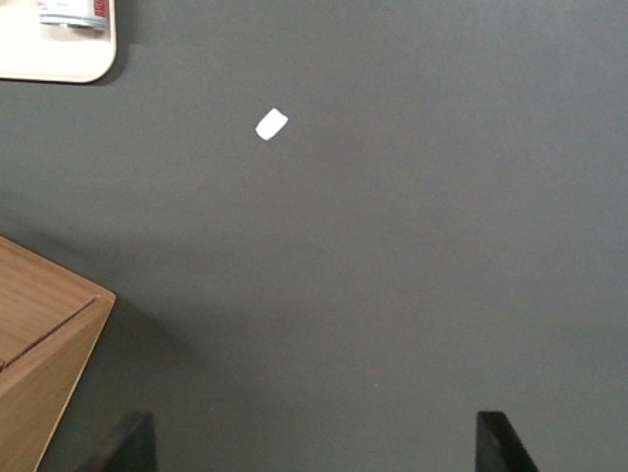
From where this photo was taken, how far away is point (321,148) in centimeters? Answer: 52.3 cm
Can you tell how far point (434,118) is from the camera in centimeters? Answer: 51.0 cm
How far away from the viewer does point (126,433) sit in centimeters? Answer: 12.8 cm
